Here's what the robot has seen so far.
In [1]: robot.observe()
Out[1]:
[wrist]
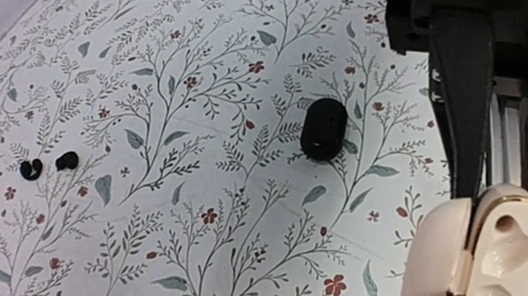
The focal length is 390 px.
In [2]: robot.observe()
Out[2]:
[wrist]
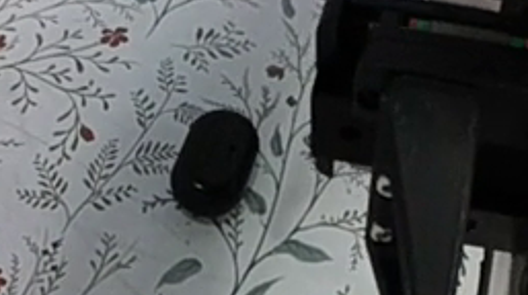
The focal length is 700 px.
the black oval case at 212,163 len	2.4 inches
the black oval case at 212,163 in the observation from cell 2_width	1.5 inches
